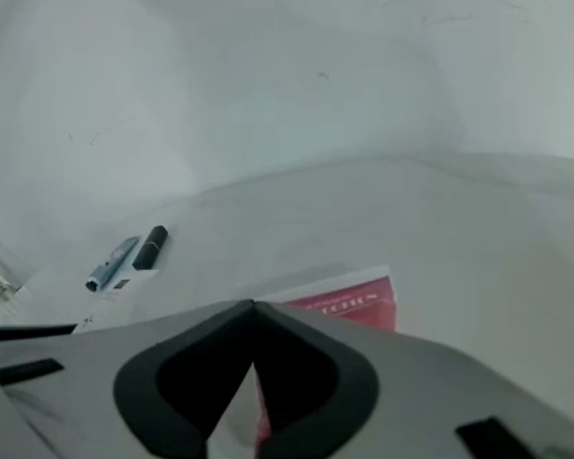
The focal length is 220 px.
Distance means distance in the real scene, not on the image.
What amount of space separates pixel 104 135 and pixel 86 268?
248 mm

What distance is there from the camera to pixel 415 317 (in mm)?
136

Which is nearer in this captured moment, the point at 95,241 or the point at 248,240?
the point at 248,240

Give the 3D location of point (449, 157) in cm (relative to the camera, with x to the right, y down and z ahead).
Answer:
(21.9, -8.6, 24.8)

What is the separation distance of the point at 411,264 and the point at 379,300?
0.054 metres

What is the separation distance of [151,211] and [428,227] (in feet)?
1.410

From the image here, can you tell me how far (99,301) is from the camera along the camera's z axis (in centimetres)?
22.0

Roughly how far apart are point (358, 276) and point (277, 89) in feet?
0.790

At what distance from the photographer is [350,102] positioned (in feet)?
0.826

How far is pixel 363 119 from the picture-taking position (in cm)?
26.4

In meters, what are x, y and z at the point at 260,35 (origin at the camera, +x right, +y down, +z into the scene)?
(-0.025, -0.238, 0.199)

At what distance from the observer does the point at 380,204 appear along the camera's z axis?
219 millimetres

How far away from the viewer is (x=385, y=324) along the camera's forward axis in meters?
0.122

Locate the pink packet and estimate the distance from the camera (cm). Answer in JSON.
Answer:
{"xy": [346, 303], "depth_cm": 13.5}

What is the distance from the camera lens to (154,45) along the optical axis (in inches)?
7.76

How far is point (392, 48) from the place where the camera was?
0.203 m

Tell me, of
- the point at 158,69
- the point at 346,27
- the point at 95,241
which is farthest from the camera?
the point at 95,241

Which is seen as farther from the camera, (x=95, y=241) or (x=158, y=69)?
(x=95, y=241)
